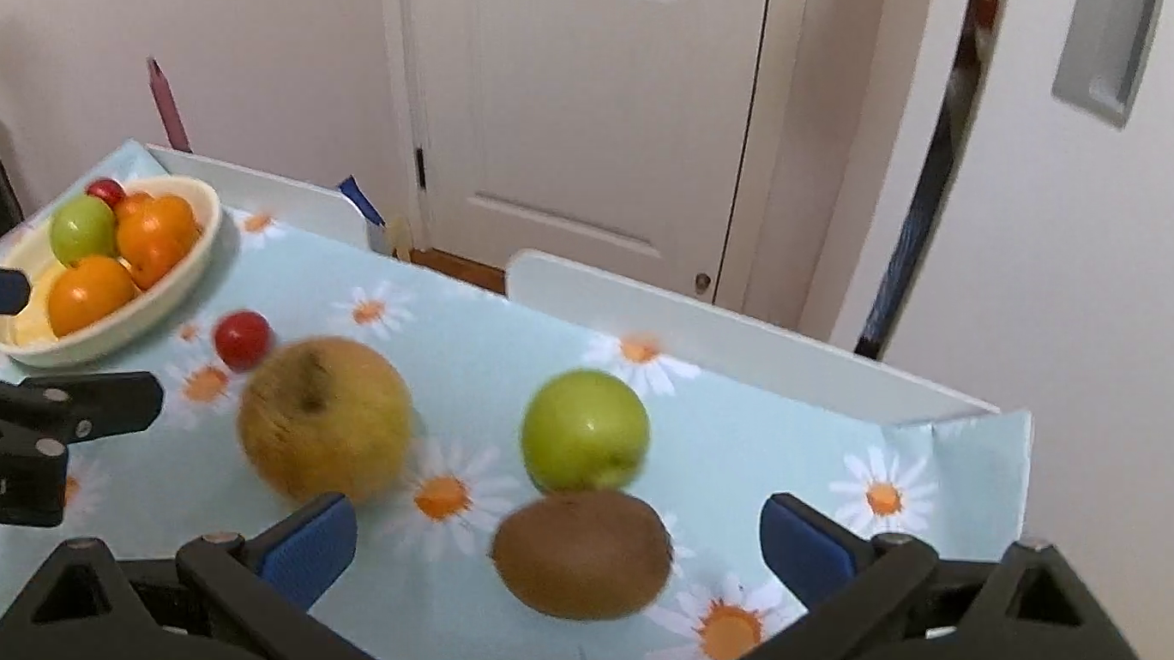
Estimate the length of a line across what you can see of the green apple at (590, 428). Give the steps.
True size ~ 5.3 cm
Edges: (520, 431), (650, 427)
Size in the image = sqrt((650 - 520)**2 + (431 - 427)**2) = 130 px
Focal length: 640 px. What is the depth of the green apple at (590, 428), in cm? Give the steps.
Depth = focal length * true size / size in the image = 640 * 5.3 / 130 = 26.1 cm
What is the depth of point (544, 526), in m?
0.228
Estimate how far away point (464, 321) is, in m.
0.354
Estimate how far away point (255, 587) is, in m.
0.074
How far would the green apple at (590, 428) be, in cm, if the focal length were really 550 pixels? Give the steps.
Depth = focal length * true size / size in the image = 550 * 5.3 / 130 = 22.4 cm
